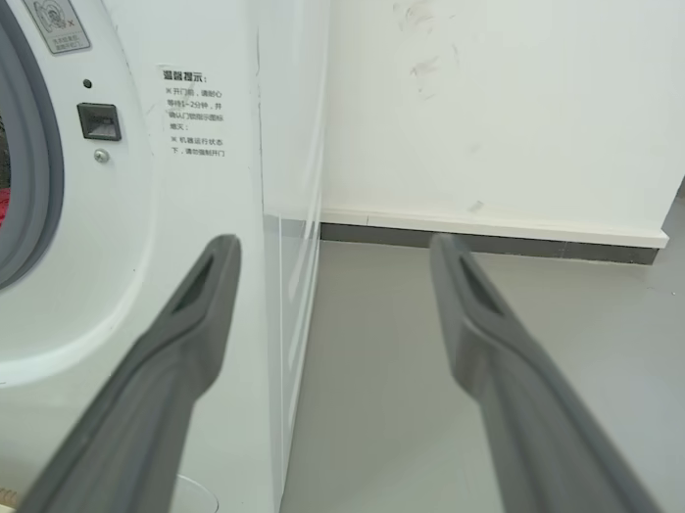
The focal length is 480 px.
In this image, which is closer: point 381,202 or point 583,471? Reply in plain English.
Looking at point 381,202 and point 583,471, the camera sits closer to point 583,471.
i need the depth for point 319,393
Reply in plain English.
The distance from the camera to point 319,393 is 73.2 cm.
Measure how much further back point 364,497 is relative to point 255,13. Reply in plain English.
The depth of point 364,497 exceeds that of point 255,13 by 38.5 cm.
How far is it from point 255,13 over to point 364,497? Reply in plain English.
The actual distance between point 255,13 and point 364,497 is close to 56.9 cm.
